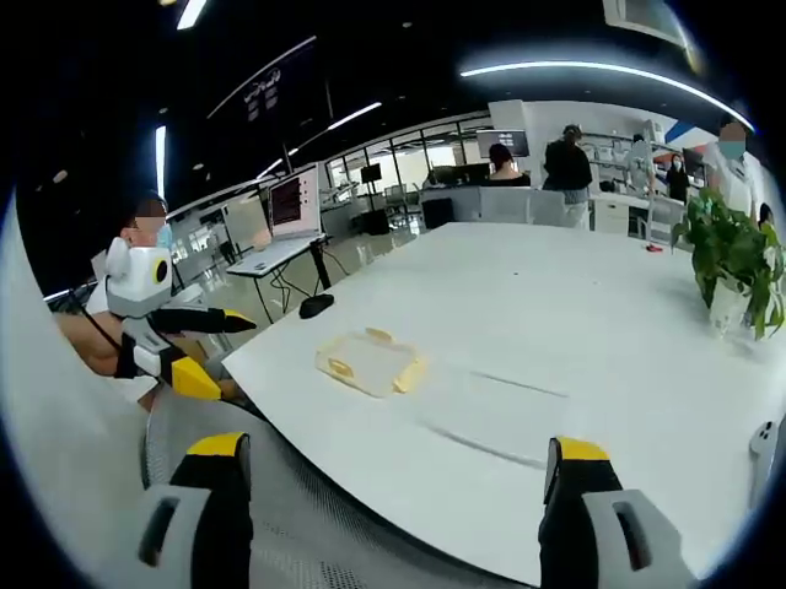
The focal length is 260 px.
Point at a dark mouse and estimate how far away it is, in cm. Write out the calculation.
Position in the image: (317, 303)
Endpoints: (299, 311), (333, 299)
Size in pixels = sqrt((333 - 299)^2 + (311 - 299)^2) = 36 px
True size ≈ 9.3 cm
Distance from the camera = focal length * true size / size in pixels = 260 * 9.3 / 36 = 67.2 cm
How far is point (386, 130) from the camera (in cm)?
520.8
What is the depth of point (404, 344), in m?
0.45
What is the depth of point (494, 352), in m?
0.38
